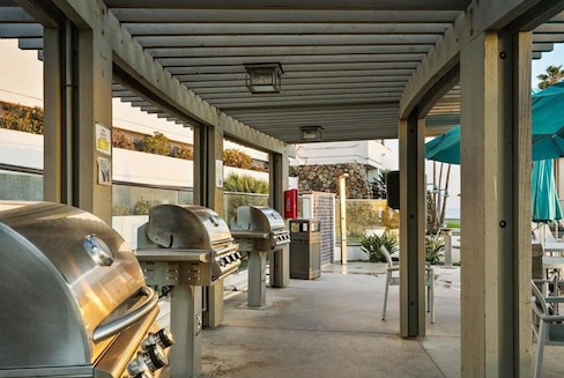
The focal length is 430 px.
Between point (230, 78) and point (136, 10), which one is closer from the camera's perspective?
point (136, 10)

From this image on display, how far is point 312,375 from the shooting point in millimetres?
3617

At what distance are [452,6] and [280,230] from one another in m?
4.22

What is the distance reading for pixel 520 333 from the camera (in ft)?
7.50

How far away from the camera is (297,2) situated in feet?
8.57

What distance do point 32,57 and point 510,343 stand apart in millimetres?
7486

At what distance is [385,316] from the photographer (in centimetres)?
549

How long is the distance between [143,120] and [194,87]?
5.69 meters

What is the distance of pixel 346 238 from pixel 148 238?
27.8 feet

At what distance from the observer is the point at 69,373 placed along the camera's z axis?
1.04m

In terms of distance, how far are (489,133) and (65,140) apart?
239 cm

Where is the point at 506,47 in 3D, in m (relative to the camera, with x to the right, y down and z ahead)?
(1.25, -0.78, 2.39)

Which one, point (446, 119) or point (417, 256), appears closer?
point (417, 256)

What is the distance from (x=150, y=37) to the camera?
129 inches

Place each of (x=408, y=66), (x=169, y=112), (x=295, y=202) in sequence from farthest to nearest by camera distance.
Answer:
1. (x=295, y=202)
2. (x=169, y=112)
3. (x=408, y=66)

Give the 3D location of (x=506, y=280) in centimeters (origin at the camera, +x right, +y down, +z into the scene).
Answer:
(126, 51, 235)

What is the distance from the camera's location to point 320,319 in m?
5.48

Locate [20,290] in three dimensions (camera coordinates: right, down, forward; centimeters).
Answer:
(-65, 25, 107)

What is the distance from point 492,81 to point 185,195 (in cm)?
490

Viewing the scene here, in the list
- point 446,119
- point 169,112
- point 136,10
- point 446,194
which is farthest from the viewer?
point 446,194

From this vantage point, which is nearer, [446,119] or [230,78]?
[230,78]

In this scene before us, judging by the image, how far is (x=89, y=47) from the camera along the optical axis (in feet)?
8.38

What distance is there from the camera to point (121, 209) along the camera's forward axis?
4871 millimetres
